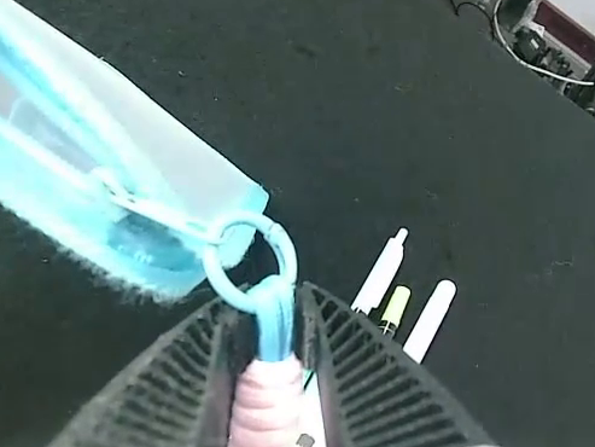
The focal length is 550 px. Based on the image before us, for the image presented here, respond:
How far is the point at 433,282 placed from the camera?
0.33 m

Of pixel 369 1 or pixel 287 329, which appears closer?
pixel 287 329

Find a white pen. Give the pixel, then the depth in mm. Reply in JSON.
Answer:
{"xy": [379, 271], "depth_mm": 323}

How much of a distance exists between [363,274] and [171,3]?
0.21m

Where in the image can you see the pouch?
[46, 155]

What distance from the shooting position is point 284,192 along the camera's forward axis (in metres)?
0.32

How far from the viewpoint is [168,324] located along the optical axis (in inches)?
11.10

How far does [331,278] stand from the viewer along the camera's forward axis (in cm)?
31.4

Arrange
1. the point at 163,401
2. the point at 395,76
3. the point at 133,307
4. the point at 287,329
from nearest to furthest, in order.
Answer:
the point at 163,401
the point at 287,329
the point at 133,307
the point at 395,76

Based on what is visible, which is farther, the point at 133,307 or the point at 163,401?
the point at 133,307

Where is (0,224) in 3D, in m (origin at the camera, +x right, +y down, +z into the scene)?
(-0.145, 0.000, 0.274)

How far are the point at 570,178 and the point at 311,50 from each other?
20.7cm

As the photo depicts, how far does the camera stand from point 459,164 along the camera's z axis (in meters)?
0.37

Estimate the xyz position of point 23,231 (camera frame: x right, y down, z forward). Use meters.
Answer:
(-0.135, 0.004, 0.277)

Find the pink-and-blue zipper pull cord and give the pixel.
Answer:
[261,392]

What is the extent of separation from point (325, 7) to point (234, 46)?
7.7 centimetres

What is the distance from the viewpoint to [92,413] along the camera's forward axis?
0.291 ft

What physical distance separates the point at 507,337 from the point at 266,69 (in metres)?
0.23

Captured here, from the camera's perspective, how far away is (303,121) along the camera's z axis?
1.126 ft

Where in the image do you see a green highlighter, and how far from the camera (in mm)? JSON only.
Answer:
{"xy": [395, 307], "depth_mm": 313}

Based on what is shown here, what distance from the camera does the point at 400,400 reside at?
9.3cm
